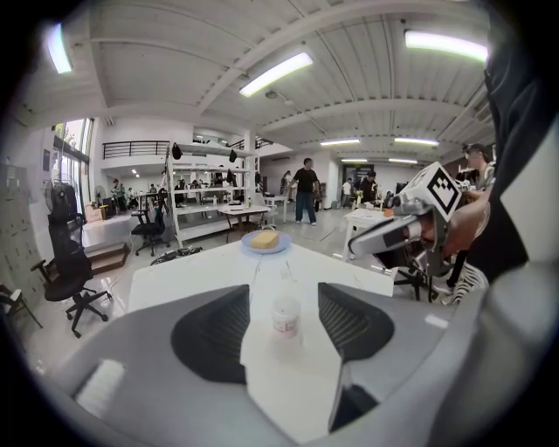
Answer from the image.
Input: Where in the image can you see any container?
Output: column 286, row 315
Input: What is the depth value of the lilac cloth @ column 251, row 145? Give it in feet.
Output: not in frame
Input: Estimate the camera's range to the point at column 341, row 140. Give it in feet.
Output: 10.9
